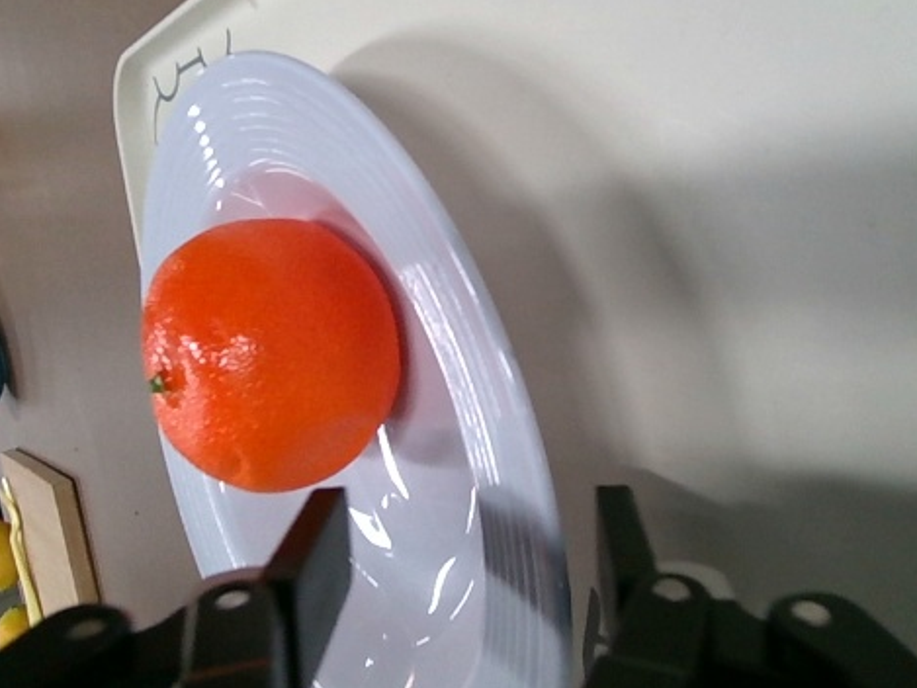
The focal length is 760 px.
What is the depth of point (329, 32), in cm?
22.6
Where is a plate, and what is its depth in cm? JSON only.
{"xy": [452, 622], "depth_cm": 21.5}
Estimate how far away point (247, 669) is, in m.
0.091
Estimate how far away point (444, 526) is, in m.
0.215
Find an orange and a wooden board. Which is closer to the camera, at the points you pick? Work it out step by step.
Orange: pixel (270, 325), depth ≈ 18.5 cm
Wooden board: pixel (57, 546), depth ≈ 67.3 cm
Compare the depths: 18.5 < 67.3
Closer to the camera: orange
